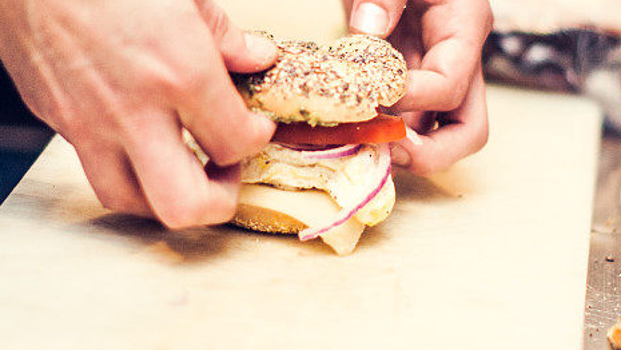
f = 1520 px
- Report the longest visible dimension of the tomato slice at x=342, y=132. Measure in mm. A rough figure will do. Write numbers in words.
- seventy-two millimetres
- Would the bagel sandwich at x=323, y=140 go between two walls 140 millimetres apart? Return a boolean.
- true
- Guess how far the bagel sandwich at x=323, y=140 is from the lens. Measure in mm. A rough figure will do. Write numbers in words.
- eight hundred ten millimetres
